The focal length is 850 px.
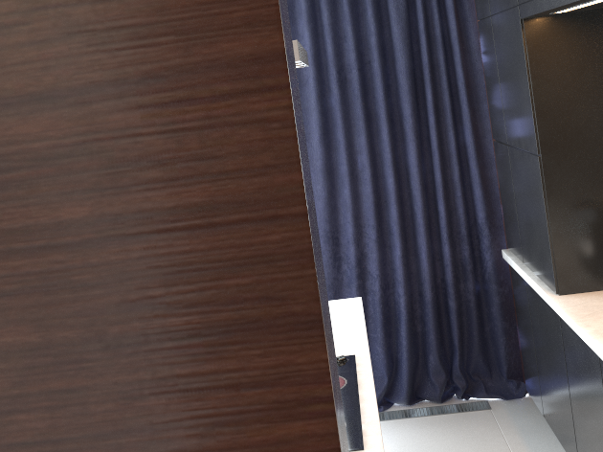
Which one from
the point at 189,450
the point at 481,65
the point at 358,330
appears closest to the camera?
the point at 189,450

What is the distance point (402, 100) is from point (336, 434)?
3.96m

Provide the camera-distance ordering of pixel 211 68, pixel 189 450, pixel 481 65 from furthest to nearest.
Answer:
pixel 481 65 > pixel 189 450 > pixel 211 68

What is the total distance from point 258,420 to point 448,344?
4.24 metres

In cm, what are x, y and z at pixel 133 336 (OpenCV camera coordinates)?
(-9, 6, 46)

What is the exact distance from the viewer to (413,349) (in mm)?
4549

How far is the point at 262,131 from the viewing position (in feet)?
1.45

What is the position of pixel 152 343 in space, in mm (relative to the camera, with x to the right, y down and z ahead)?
(-80, 62, 463)

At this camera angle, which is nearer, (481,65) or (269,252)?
(269,252)

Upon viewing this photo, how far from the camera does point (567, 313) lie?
10.6 ft

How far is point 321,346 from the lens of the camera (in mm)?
461

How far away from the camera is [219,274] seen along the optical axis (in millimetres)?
455

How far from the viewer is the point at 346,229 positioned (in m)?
4.47

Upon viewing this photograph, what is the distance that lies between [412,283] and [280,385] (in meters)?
4.13

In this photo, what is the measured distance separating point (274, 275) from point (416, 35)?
4.05 m

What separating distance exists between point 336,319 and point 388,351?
3.56 feet

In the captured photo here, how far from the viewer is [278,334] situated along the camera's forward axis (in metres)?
0.46

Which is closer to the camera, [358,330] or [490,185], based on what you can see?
[358,330]

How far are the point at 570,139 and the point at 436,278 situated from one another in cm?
137

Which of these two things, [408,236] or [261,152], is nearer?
[261,152]

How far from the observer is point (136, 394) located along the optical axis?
47cm

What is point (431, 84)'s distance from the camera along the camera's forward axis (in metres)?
4.28

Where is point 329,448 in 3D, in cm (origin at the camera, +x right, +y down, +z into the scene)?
(1, 12, 47)
